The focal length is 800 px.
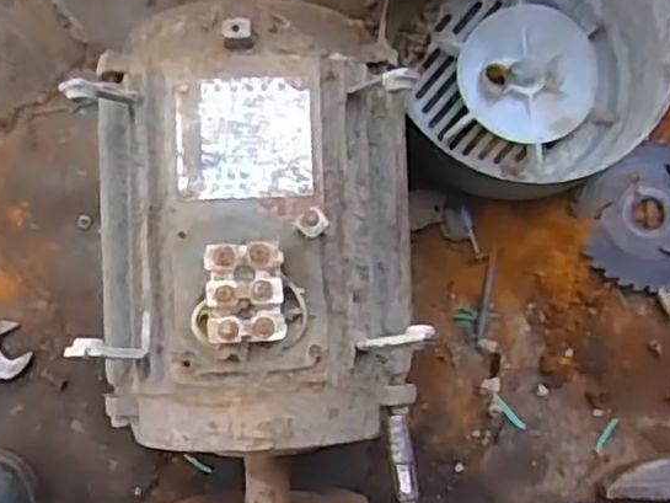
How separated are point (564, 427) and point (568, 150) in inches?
7.33

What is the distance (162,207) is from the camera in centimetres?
37.5

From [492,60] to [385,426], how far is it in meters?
0.265

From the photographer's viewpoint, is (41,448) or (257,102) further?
(41,448)

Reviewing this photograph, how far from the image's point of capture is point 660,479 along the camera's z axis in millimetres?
497

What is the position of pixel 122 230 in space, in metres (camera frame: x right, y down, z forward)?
(-0.105, -0.010, 0.392)

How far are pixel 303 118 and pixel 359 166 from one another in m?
0.037

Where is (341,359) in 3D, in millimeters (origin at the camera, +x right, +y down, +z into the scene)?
(3, 51, 370)

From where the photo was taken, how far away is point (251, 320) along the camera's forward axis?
13.56 inches

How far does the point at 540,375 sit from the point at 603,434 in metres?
0.056

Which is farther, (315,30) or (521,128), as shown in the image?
(521,128)

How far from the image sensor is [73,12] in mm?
557

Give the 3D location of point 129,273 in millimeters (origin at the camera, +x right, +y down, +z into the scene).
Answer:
(-100, 11, 387)

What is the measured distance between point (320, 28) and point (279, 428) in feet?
0.628

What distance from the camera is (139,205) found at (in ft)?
1.266

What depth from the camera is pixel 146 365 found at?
14.82 inches

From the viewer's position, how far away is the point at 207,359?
356 millimetres

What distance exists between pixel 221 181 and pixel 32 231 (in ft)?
0.751

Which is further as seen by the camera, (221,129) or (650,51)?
(650,51)

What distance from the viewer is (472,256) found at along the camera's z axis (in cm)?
53.2

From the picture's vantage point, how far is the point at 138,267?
38.2 centimetres
